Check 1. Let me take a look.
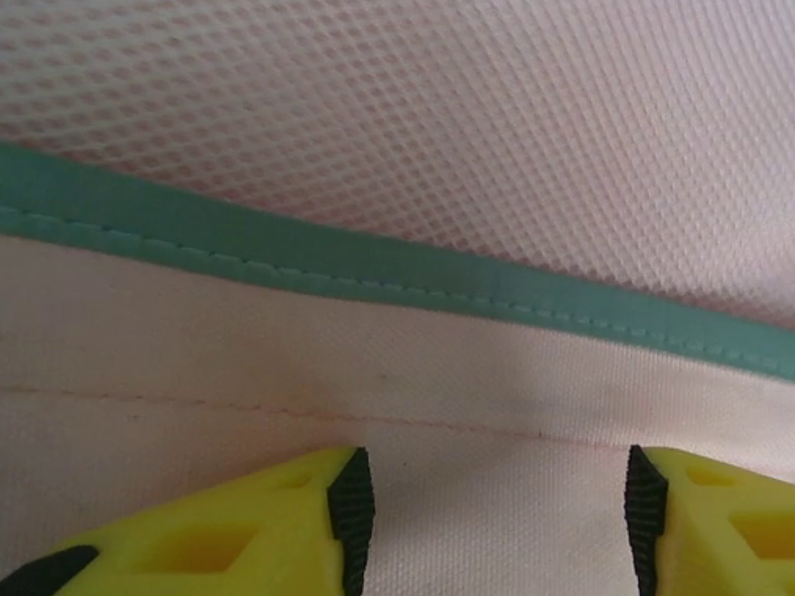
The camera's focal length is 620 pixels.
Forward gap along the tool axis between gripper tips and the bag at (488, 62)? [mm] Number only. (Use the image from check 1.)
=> 18
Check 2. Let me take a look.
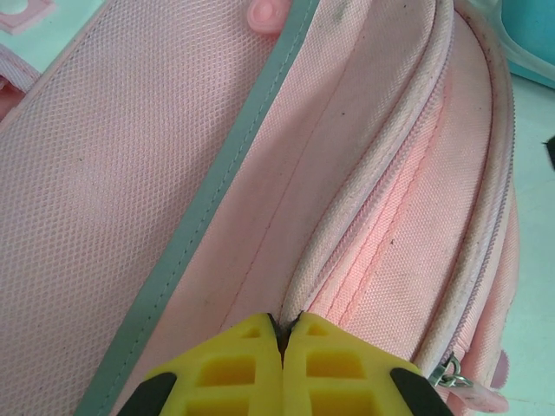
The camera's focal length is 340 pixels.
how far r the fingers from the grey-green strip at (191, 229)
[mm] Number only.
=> 50
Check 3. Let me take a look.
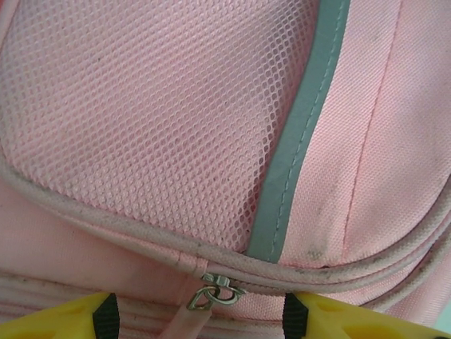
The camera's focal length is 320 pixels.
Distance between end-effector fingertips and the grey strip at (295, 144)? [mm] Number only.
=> 56
